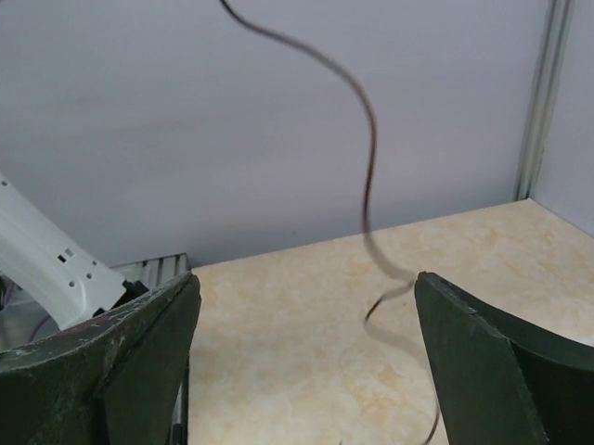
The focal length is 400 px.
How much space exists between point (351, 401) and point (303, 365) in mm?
82

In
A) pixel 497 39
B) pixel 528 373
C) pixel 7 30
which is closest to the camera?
pixel 528 373

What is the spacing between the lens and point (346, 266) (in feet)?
2.260

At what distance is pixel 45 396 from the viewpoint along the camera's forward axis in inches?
2.55

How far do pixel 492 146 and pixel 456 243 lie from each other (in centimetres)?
24.3

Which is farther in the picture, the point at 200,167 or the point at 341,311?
the point at 200,167

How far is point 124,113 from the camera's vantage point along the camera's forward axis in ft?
2.088

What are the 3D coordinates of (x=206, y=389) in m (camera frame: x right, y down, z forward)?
(-0.112, 0.208, 0.502)

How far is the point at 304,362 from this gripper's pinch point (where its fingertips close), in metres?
0.406

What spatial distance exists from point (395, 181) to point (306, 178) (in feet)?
0.602

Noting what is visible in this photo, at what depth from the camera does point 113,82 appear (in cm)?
61.3

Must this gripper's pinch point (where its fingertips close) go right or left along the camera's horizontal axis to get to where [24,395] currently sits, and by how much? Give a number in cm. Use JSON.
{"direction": "left", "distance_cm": 4.5}

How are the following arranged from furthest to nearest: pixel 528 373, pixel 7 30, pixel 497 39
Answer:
pixel 497 39, pixel 7 30, pixel 528 373

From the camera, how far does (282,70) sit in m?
0.654

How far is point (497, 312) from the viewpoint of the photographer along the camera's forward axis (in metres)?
0.100

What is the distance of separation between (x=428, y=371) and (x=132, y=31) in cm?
61.5

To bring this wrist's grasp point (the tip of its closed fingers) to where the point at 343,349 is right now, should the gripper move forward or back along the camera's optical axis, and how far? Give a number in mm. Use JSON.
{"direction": "forward", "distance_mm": 382}

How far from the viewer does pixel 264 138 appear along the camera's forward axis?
0.699 metres

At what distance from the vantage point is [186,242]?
0.764m

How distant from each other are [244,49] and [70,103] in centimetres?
27.3

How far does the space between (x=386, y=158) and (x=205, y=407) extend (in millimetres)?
527

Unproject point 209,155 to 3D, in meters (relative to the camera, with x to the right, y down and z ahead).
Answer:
(-0.148, -0.115, 0.694)

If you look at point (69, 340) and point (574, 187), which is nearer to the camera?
point (69, 340)

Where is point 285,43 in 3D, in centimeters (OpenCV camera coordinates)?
(-1.8, -28.3, 63.5)

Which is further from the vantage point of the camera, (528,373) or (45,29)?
(45,29)

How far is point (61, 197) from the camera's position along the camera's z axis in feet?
2.226

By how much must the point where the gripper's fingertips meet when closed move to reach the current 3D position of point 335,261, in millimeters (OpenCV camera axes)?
(64, 48, 554)
